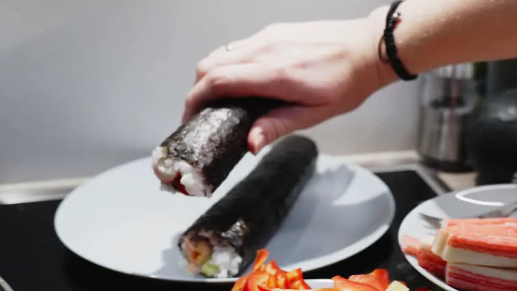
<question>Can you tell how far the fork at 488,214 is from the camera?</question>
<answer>Estimated at 75.5 cm.</answer>
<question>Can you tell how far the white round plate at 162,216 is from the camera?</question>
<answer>Estimated at 80.9 cm.</answer>
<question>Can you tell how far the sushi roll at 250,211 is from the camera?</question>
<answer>Estimated at 74.1 cm.</answer>
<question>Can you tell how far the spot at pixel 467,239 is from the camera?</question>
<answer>Estimated at 65.2 cm.</answer>
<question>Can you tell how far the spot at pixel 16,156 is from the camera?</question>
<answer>Estimated at 87.9 cm.</answer>
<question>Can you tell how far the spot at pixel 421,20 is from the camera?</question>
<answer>Estimated at 72.3 cm.</answer>
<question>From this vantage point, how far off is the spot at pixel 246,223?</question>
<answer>I'd estimate 72.6 cm.</answer>
